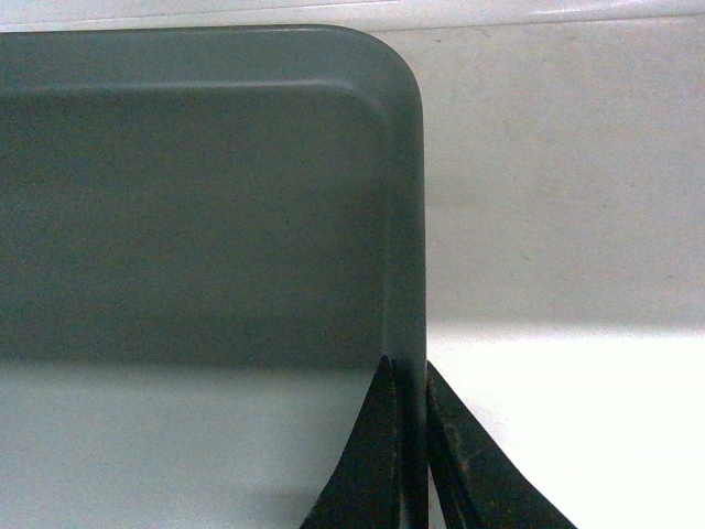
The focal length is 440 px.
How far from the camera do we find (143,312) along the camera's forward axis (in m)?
0.114

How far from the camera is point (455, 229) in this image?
0.704ft

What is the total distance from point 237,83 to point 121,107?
0.133ft

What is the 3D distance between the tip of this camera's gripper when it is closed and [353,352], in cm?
1.3

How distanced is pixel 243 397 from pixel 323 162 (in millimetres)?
71

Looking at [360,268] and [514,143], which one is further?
[514,143]

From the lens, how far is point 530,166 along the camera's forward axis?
0.229 metres

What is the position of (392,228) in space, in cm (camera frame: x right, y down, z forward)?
(0.9, -1.2, 12.3)

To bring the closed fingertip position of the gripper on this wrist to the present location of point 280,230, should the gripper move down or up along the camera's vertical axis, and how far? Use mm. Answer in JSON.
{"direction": "up", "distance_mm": 34}

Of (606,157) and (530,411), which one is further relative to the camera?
(606,157)

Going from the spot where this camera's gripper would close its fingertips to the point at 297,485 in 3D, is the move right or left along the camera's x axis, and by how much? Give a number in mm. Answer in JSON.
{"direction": "left", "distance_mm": 22}

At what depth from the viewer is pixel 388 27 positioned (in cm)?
28.9

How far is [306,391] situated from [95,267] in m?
0.070

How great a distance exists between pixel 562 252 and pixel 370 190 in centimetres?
11.6

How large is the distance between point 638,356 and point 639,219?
0.237 feet

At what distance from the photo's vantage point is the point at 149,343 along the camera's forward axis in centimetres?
11.0

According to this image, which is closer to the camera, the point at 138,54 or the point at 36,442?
the point at 36,442

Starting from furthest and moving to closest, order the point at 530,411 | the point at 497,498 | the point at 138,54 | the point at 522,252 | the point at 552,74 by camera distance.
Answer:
the point at 552,74 → the point at 522,252 → the point at 530,411 → the point at 138,54 → the point at 497,498

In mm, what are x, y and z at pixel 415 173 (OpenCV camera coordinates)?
(16, -28, 127)

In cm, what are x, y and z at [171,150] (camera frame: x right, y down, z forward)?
(-6.0, -3.8, 13.9)

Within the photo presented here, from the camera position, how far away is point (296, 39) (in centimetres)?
13.3

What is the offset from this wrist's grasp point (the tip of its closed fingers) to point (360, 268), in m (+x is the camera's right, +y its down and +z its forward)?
(-0.009, -0.024, 0.017)

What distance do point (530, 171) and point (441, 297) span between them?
0.299 ft

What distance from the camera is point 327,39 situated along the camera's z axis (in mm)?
133

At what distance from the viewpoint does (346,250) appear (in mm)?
120

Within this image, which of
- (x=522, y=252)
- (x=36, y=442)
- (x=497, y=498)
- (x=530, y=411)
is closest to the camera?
(x=497, y=498)

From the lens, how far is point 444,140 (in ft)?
0.798
